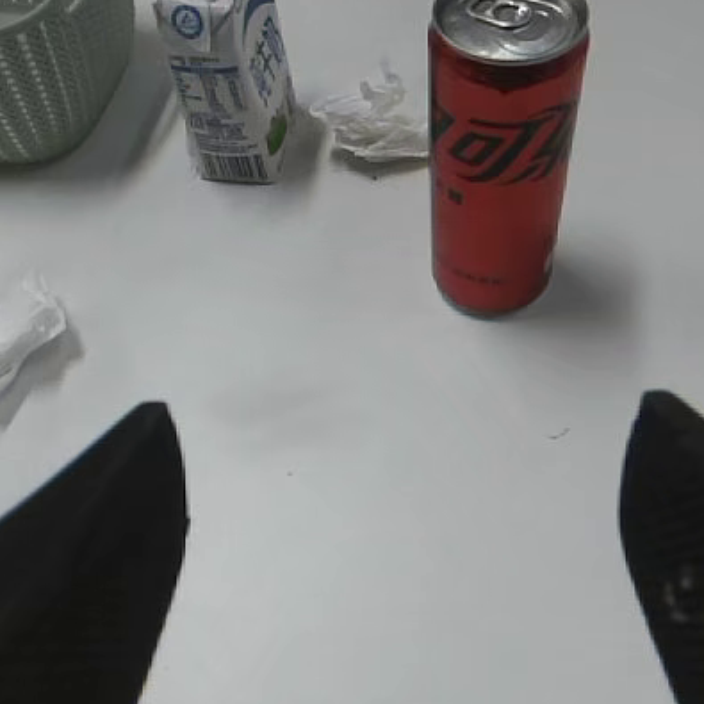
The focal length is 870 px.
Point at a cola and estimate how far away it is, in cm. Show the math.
Location: (508, 139)
Opposite edges: (428, 142), (573, 142)
Apparent size = 573 − 428 = 145 px
Physical size ≈ 5.4 cm
Depth = focal length × physical size ÷ apparent size = 870 × 5.4 ÷ 145 = 32.4 cm
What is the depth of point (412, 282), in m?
0.412
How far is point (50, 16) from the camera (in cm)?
39.0
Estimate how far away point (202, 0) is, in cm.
37.6
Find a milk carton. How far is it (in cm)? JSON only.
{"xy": [227, 59], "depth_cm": 39.1}
